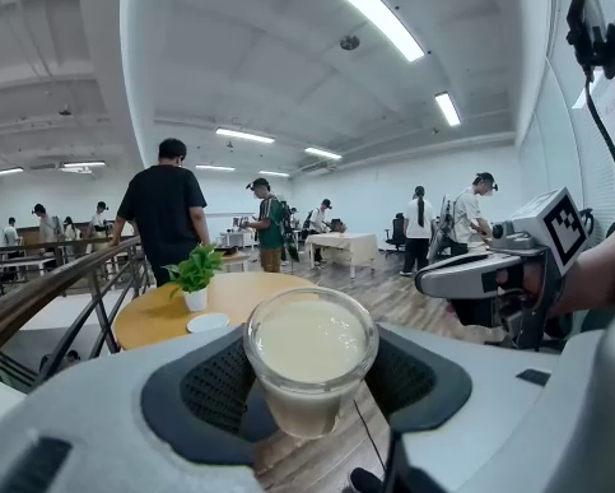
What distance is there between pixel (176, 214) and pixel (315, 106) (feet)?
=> 13.1
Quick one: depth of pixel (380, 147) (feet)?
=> 15.5
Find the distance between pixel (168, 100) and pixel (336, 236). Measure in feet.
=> 14.2
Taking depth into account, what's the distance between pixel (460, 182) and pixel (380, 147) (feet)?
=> 7.6
